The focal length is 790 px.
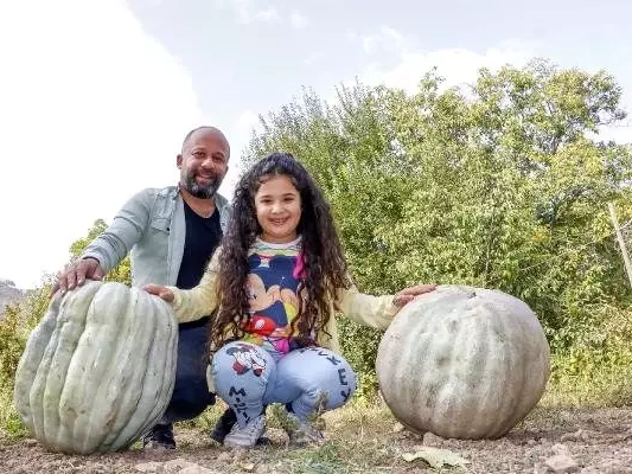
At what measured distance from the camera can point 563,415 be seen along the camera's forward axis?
5.28 metres

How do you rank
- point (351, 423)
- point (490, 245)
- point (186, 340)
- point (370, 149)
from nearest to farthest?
point (186, 340), point (351, 423), point (490, 245), point (370, 149)

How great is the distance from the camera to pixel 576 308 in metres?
13.6

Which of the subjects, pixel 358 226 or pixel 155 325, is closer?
pixel 155 325

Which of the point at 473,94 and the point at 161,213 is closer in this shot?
the point at 161,213

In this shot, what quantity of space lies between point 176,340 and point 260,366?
0.43 meters

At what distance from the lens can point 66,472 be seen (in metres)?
3.07

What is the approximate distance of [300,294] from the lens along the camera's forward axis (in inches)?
165

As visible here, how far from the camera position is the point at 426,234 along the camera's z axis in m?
14.4

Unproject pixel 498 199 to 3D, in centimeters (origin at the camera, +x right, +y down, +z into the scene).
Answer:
(329, -67, 1432)

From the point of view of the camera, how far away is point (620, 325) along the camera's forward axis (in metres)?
11.1

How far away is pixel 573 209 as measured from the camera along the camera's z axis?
2039 cm

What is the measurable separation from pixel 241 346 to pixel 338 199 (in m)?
11.8

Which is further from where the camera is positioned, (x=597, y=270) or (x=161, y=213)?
(x=597, y=270)

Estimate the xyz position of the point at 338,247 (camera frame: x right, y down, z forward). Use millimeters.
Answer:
(127, 57, 4481)

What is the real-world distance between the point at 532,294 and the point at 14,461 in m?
12.7

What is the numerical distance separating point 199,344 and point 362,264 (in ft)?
35.4

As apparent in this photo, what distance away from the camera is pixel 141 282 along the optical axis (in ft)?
15.9

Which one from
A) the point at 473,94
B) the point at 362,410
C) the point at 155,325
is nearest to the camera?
the point at 155,325

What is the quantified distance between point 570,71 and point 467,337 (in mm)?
23768

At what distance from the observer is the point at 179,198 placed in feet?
16.2

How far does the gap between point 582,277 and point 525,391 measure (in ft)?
40.5

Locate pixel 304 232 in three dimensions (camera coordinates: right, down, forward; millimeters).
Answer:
(-66, -23, 4433)
